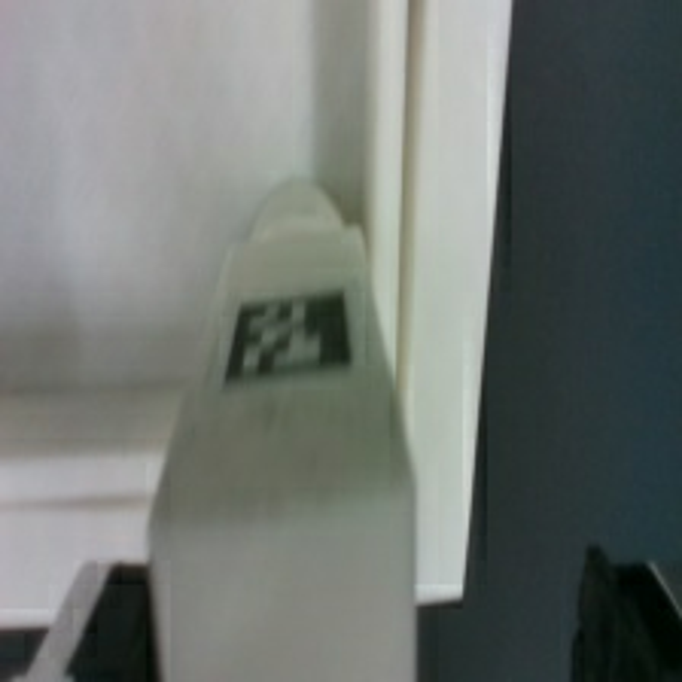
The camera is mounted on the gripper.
The surface at x=71, y=162: how much farther than the surface at x=394, y=418, in metres? Answer in JSON. Answer: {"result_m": 0.070}
The surface at x=208, y=50: how much farther than the surface at x=260, y=455, in metres? Answer in JSON. Answer: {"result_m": 0.073}
What's the distance from my viewpoint to the surface at x=583, y=193, in metres? Answer in JSON. Answer: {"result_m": 0.156}
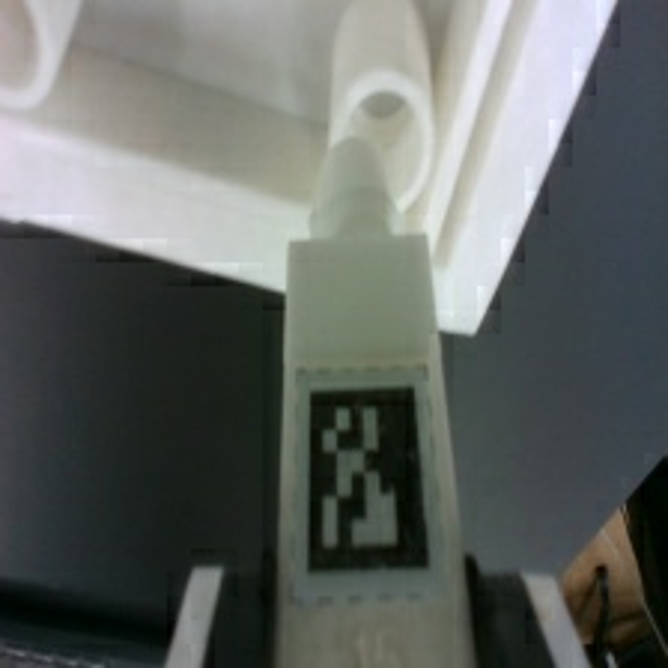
The surface at x=257, y=484: how much farther than the surface at x=22, y=347, in metres? Answer in JSON. Answer: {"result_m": 0.062}
The surface at x=559, y=317: how much farther than the surface at x=436, y=216, in metres? Answer in JSON. Answer: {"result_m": 0.064}
What's the distance from my viewpoint to the surface at x=615, y=135, in metres? Answer in JSON. Answer: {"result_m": 0.181}
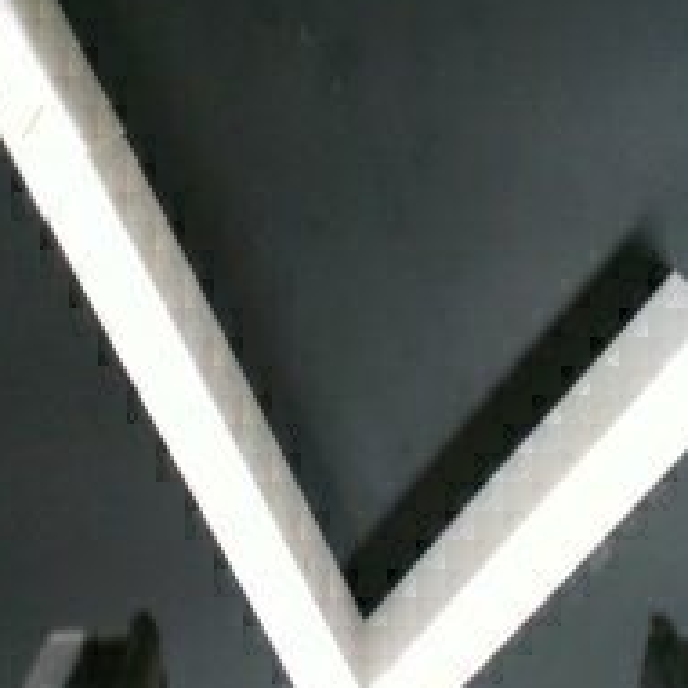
What's the distance from my viewpoint to the surface at x=63, y=494, in metres? Answer in JSON. Answer: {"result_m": 0.246}
